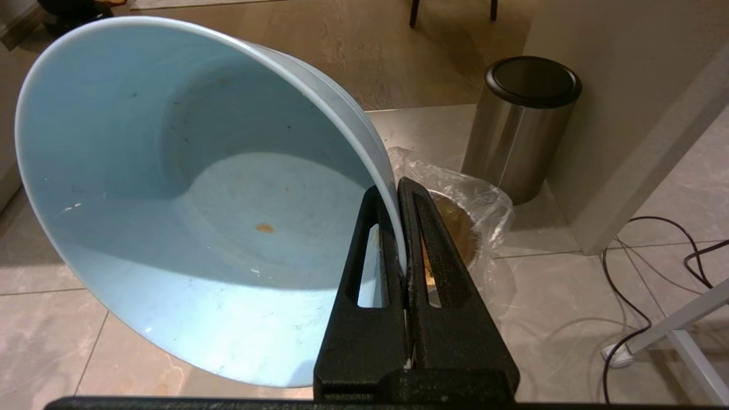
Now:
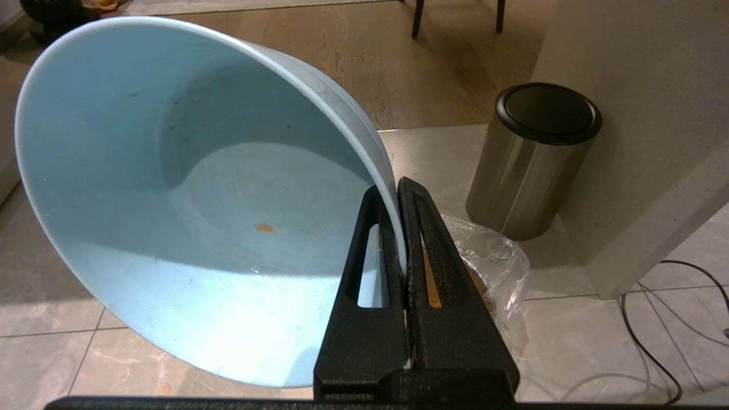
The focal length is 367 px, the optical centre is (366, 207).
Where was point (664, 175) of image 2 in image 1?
[635, 131]
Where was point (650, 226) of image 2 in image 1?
[624, 180]
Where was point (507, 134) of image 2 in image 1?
[495, 102]
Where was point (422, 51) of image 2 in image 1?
[419, 39]
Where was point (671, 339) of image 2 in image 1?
[647, 288]
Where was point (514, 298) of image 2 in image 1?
[497, 231]
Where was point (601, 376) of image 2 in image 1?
[583, 319]
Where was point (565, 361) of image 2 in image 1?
[550, 307]
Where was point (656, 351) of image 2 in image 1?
[633, 298]
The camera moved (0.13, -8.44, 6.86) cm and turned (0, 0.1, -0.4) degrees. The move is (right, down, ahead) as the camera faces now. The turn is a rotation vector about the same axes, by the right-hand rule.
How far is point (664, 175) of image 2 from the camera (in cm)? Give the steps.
Match in image 1: (635, 131)
Lens distortion: small
With the camera's turn undone = (635, 131) rotated by (0, -0.1, 0.4) degrees = (635, 133)
Parallax in y = 133 - 175 = -42 px
Pixels from centre = 133 - 207 = -74 px
Depth = (focal length * move down - pixels from centre * move ahead) / parallax = (367 * (-8.44) - (-74) * 6.86) / (-42) = (-3097.48 - (-507.64)) / (-42) = -2589.84 / (-42) = 61.7 cm
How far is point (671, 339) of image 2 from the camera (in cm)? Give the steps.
Match in image 1: (647, 288)
Lens distortion: small
With the camera's turn undone = (647, 288) rotated by (0, -0.1, 0.4) degrees = (645, 290)
Parallax in y = 290 - 339 = -49 px
Pixels from centre = 290 - 207 = 83 px
Depth = (focal length * move down - pixels from centre * move ahead) / parallax = (367 * (-8.44) - 83 * 6.86) / (-49) = (-3097.48 - 569.38) / (-49) = -3666.86 / (-49) = 74.8 cm
